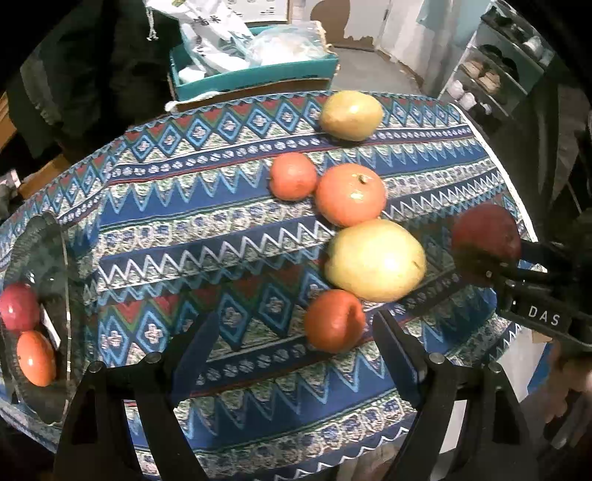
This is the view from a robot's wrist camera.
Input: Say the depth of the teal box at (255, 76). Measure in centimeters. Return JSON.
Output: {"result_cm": 33.7}
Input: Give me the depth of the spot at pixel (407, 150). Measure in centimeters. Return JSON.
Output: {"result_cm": 26.7}
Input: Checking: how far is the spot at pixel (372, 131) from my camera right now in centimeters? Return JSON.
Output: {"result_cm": 22.9}
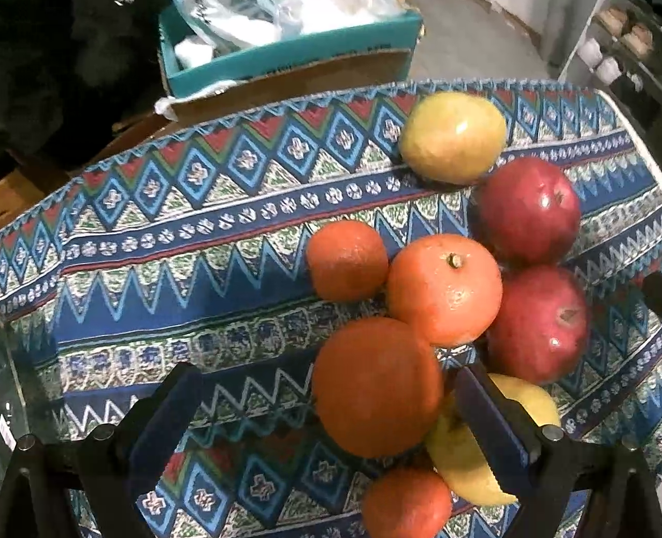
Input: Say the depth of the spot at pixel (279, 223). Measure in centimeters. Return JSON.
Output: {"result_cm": 20.1}
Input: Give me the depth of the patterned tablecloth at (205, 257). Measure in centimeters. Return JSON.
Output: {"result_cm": 18.9}
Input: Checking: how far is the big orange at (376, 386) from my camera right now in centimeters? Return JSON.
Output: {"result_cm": 11.7}
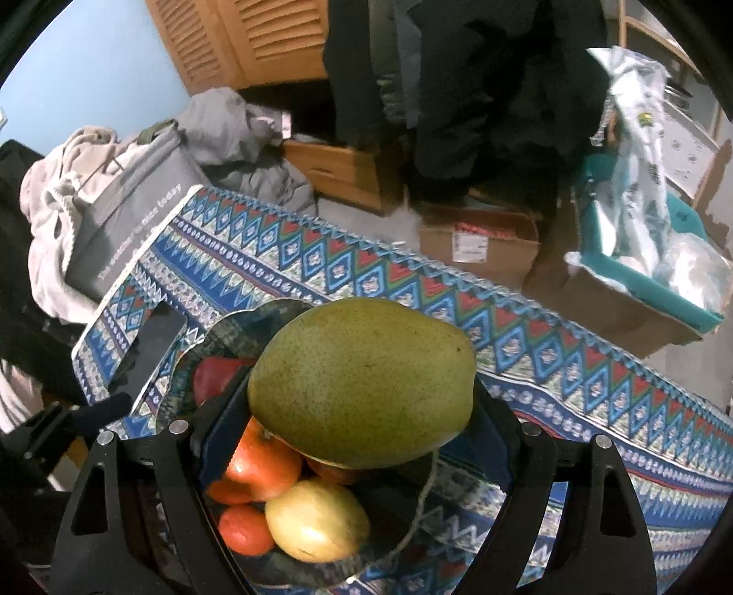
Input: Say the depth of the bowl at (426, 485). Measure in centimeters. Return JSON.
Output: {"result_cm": 14.4}
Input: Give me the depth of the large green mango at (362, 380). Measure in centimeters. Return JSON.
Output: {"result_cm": 8.3}
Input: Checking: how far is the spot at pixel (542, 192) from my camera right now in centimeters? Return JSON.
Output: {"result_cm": 49.1}
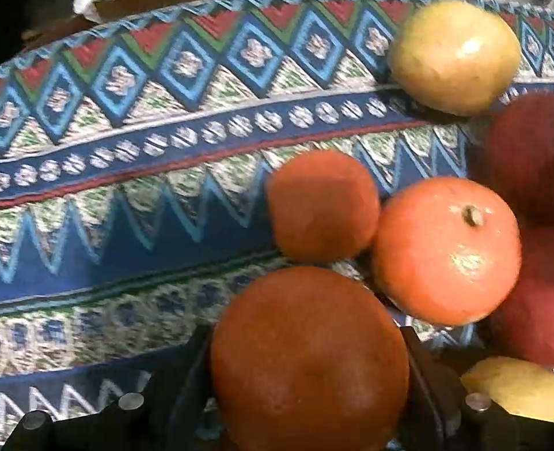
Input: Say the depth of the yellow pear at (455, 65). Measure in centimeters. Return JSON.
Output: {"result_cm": 13.6}
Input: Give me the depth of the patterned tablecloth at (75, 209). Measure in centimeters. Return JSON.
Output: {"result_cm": 14.5}
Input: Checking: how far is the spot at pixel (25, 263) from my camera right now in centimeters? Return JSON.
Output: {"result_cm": 13.0}
